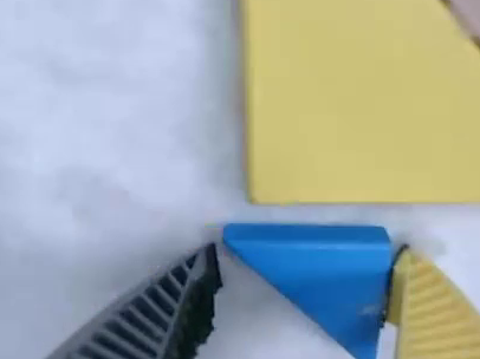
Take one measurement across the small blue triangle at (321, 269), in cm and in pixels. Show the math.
Actual span ≈ 2.2 cm
Edges: (293, 303), (359, 226)
Apparent span = √((359 - 293)² + (303 - 226)²) = 101 px
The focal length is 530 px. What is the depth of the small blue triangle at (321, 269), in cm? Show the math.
Depth = focal length × actual span / apparent span = 530 × 2.2 / 101 = 11.5 cm
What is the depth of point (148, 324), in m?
0.096
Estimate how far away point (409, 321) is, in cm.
9.8
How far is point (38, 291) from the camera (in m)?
0.120
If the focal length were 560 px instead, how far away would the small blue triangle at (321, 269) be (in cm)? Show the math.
Depth = focal length × actual span / apparent span = 560 × 2.2 / 101 = 12.2 cm
